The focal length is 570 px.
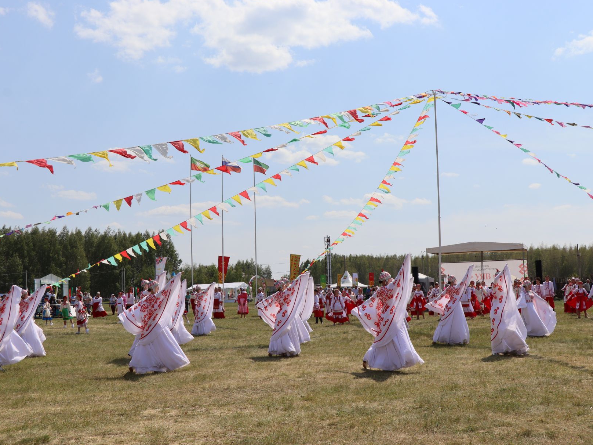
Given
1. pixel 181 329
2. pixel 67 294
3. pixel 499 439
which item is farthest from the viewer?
pixel 67 294

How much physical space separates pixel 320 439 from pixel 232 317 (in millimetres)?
23718

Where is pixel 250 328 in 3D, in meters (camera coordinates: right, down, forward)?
(-1.69, 3.93, 21.22)

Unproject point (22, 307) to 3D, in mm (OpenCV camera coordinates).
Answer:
(-6074, 1886, 12769)

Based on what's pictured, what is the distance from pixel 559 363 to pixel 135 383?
7.54 metres

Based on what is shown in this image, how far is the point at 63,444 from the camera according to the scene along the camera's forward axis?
597 centimetres

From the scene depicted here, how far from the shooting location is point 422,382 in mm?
8838

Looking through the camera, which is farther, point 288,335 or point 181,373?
point 288,335

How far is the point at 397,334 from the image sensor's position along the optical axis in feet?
32.7

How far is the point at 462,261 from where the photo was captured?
3814 centimetres

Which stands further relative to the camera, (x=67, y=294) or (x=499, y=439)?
(x=67, y=294)

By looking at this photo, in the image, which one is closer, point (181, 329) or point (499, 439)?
point (499, 439)

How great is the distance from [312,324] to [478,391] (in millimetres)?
15854

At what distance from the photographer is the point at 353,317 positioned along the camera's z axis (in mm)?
27064

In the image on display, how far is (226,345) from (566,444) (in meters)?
11.1

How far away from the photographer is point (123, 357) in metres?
13.5

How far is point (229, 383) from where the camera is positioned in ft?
30.5

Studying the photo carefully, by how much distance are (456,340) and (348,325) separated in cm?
763

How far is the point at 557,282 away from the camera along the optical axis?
50.7 meters

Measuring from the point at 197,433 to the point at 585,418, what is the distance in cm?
430

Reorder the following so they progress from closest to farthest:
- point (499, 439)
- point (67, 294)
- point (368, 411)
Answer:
point (499, 439) → point (368, 411) → point (67, 294)

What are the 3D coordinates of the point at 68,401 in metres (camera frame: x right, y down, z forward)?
(-3.26, 2.56, 8.24)

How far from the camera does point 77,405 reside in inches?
311
